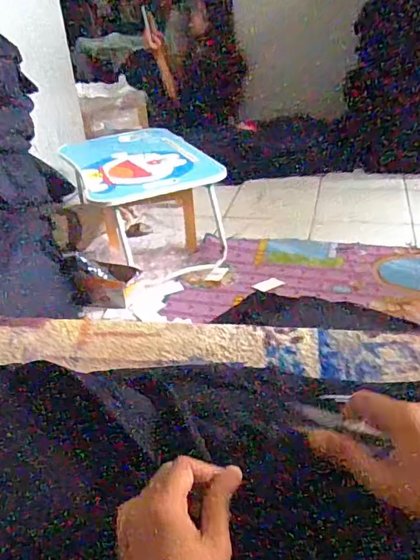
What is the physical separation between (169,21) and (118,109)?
0.613 m

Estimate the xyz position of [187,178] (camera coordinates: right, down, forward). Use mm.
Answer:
(-60, -263, 1285)

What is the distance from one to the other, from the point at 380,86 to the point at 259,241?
844 mm

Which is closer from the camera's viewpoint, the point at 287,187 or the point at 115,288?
the point at 115,288

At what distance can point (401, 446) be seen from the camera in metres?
0.352

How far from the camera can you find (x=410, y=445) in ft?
1.147

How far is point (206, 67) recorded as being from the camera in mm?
2344

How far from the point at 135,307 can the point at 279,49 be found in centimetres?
133.5

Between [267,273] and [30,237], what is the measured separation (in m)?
0.626

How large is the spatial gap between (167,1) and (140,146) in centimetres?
108.0

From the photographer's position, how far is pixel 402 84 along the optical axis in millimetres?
1824

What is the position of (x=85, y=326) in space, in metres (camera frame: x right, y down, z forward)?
(-0.151, 0.056, 0.572)

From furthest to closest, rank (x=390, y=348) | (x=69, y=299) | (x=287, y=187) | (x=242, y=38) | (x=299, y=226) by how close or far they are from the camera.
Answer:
(x=242, y=38) → (x=287, y=187) → (x=299, y=226) → (x=69, y=299) → (x=390, y=348)

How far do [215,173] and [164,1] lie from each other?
1370 millimetres

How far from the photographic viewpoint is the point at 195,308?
1222 mm

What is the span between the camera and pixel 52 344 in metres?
0.556

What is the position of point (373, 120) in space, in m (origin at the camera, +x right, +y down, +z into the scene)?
(0.615, -0.598, 1.934)

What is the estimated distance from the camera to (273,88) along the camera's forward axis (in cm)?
216.9

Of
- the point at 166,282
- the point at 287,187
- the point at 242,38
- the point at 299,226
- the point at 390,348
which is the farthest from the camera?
the point at 242,38

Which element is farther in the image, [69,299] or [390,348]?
[69,299]

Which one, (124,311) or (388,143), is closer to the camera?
(124,311)

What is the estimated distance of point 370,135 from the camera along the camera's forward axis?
1.942m

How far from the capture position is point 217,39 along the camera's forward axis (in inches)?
89.79
